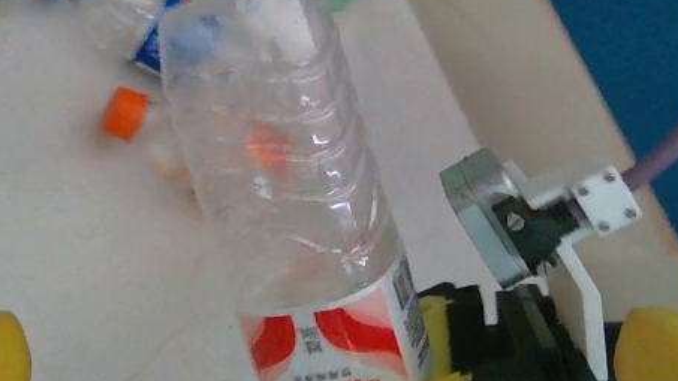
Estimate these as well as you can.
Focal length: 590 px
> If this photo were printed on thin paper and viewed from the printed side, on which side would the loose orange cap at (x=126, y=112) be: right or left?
left
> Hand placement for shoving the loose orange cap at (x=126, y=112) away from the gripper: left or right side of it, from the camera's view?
right
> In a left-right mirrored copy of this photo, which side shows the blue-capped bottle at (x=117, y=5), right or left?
right
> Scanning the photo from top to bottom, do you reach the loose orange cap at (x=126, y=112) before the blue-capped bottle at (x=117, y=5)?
no
